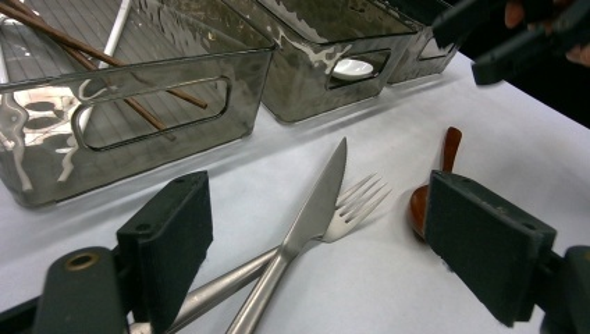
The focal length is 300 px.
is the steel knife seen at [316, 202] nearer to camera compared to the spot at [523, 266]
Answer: No
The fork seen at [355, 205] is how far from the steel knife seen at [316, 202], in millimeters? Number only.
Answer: 39
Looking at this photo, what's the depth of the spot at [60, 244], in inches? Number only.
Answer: 5.9
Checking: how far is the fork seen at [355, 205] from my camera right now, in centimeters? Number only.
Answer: 22.4
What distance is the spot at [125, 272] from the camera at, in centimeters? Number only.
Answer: 6.2
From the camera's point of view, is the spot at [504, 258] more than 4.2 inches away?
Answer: No
